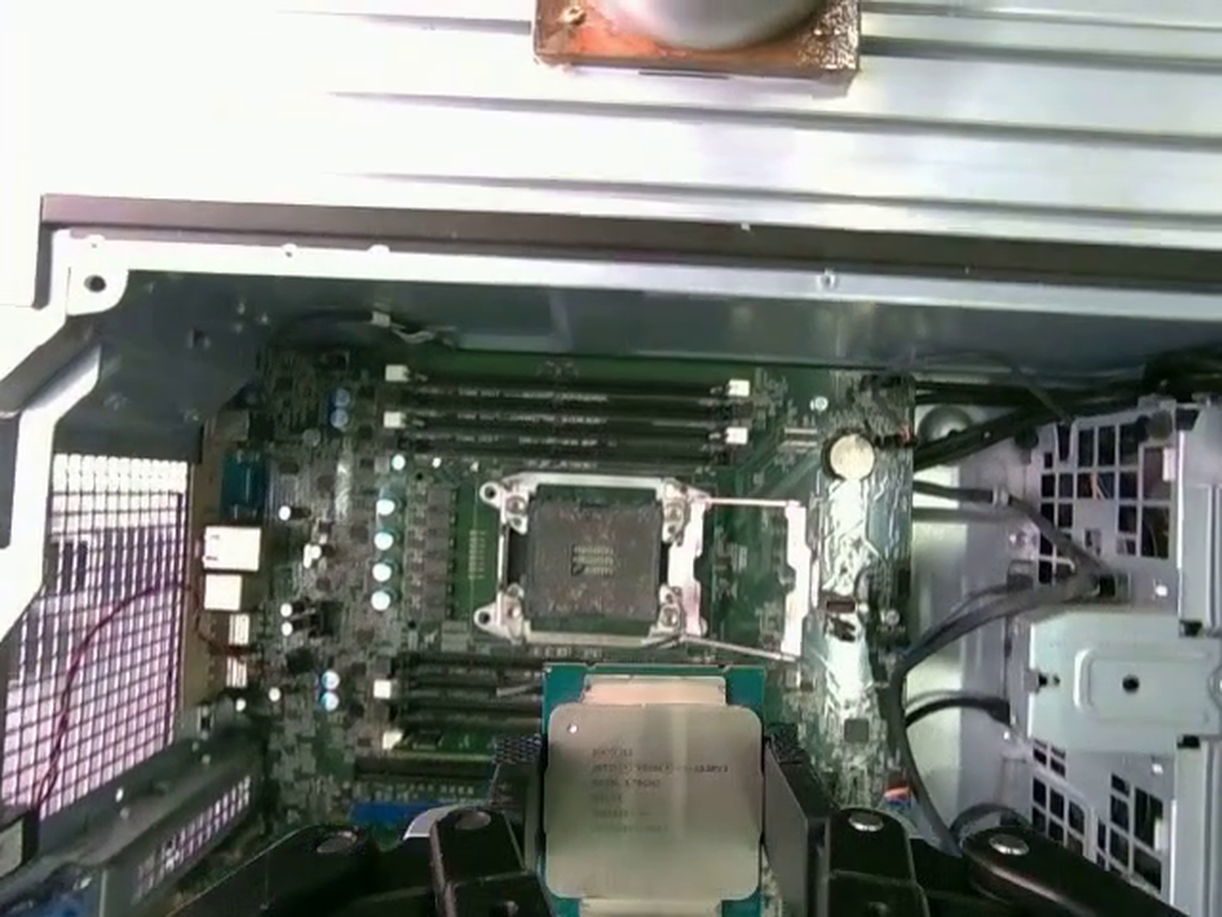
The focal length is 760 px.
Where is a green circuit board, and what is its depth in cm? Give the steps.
Position in the image: (384, 449)
Opposite edges: (270, 586), (908, 565)
Apparent size = sqrt((908 - 270)**2 + (586 - 565)**2) = 638 px
True size ~ 28.5 cm
Distance = focal length * true size / apparent size = 760 * 28.5 / 638 = 33.9 cm
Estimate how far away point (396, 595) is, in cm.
33.6
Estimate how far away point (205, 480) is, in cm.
31.2
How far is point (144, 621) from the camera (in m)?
0.275
